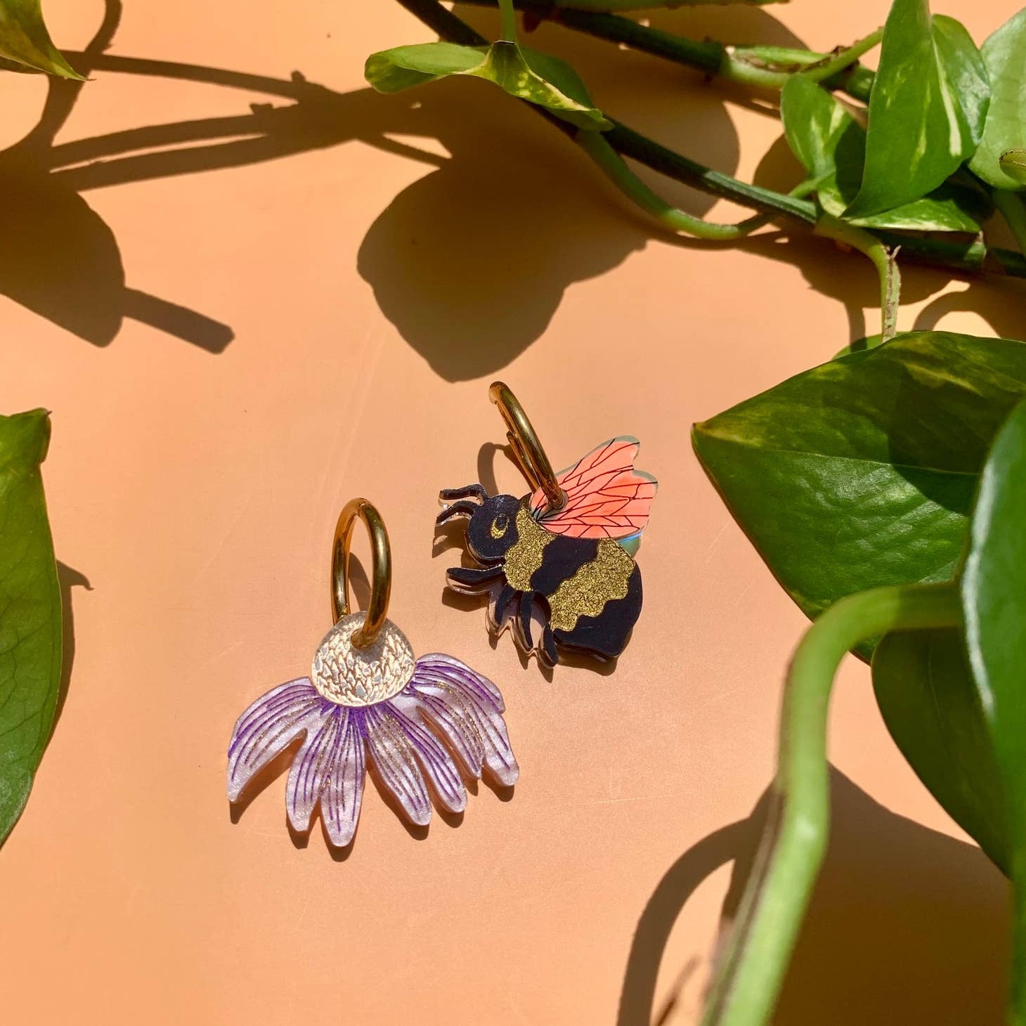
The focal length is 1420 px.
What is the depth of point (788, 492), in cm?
15.0
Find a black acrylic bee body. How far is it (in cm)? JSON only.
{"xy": [544, 577], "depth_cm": 21.2}
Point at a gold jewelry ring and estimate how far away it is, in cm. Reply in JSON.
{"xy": [376, 570], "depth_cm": 19.5}
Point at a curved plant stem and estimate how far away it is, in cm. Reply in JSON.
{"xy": [665, 207], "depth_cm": 22.2}
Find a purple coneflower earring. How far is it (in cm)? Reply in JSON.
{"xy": [372, 711], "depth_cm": 19.9}
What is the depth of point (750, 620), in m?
0.205
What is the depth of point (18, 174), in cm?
22.0
